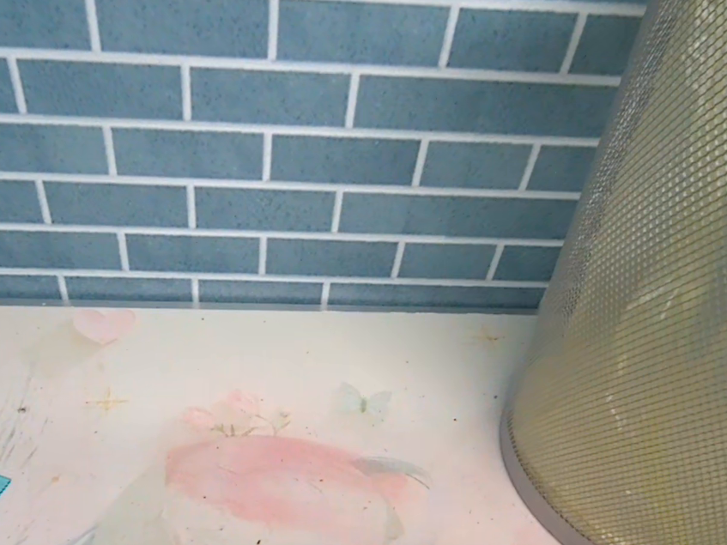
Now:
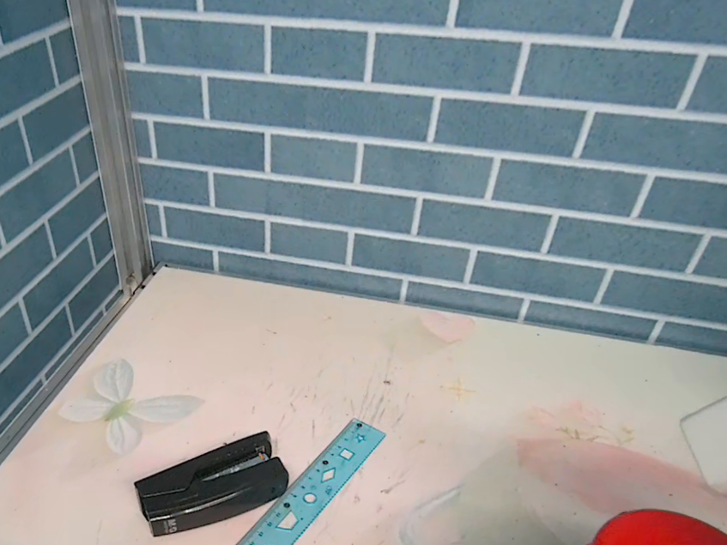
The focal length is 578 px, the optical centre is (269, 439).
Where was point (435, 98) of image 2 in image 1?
[8, 59]
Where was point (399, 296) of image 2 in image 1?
[60, 295]
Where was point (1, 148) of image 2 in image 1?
out of view
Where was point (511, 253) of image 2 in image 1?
[161, 232]
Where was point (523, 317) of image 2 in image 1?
[196, 298]
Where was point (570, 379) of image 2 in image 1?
[234, 363]
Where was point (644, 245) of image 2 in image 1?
[285, 208]
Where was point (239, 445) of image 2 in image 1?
out of view
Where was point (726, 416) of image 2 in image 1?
moved
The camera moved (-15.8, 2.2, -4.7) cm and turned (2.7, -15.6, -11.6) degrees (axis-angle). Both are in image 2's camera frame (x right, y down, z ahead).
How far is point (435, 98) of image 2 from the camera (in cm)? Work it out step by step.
Same point in image 1: (8, 59)
Lens distortion: small, but non-square pixels can throw off triangulation
Estimated depth ≈ 49.2 cm
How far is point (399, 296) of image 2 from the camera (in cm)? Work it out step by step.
Same point in image 1: (60, 295)
Lens distortion: small, but non-square pixels can throw off triangulation
Estimated depth ≈ 62.4 cm
